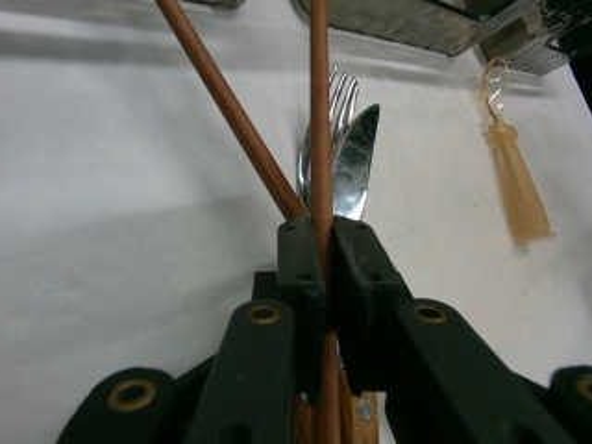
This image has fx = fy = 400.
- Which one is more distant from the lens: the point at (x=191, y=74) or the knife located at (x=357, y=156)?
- The knife located at (x=357, y=156), I'd say.
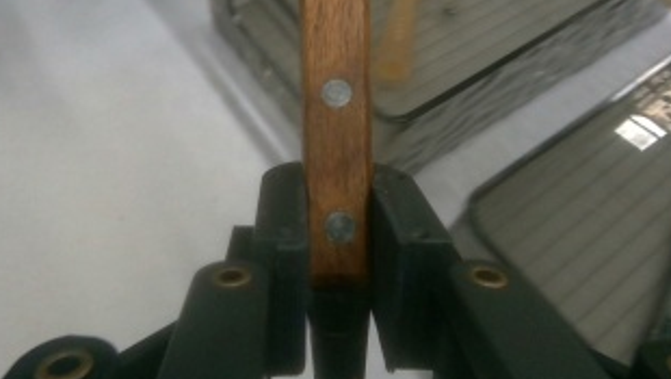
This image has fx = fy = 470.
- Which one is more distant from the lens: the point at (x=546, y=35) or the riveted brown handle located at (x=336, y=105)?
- The point at (x=546, y=35), I'd say.
